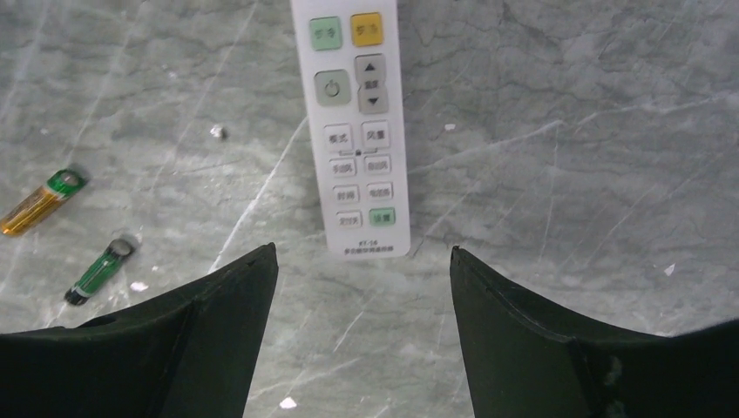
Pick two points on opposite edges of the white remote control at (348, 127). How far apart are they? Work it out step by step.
Real size ~ 3.4 cm
Opposite edges: (310, 130), (403, 124)
Size in pixels = sqrt((403 - 310)**2 + (130 - 124)**2) = 93 px
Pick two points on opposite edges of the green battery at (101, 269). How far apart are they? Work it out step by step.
Real size ~ 4.6 cm
Opposite edges: (71, 304), (132, 236)
Size in pixels = sqrt((132 - 71)**2 + (304 - 236)**2) = 91 px
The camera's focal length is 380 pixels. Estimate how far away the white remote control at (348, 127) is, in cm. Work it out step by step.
Depth = focal length * real size / size in pixels = 380 * 3.4 / 93 = 13.9 cm
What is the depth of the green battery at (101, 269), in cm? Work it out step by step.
Depth = focal length * real size / size in pixels = 380 * 4.6 / 91 = 19.2 cm
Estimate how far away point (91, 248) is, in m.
0.183
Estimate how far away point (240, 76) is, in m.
0.152
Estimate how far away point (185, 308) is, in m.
0.084
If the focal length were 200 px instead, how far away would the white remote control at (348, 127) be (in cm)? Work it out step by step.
Depth = focal length * real size / size in pixels = 200 * 3.4 / 93 = 7.3 cm
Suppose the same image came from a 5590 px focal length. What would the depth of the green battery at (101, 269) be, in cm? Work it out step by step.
Depth = focal length * real size / size in pixels = 5590 * 4.6 / 91 = 282.6 cm
